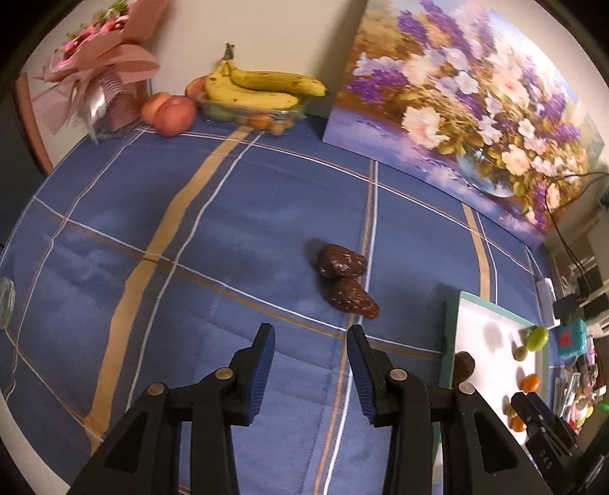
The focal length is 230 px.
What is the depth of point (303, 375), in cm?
19.5
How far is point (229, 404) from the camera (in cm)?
6.3
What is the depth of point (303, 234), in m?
0.260
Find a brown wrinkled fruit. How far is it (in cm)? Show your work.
Position in the image: (347, 296)
Edges: (351, 313), (360, 285)
Apparent size = √((360 − 351)² + (313 − 285)²) = 29 px
Physical size ≈ 2.7 cm
Distance = focal length × physical size / apparent size = 230 × 2.7 / 29 = 21.4 cm
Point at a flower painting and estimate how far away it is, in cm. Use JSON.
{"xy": [447, 95], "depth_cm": 24.1}
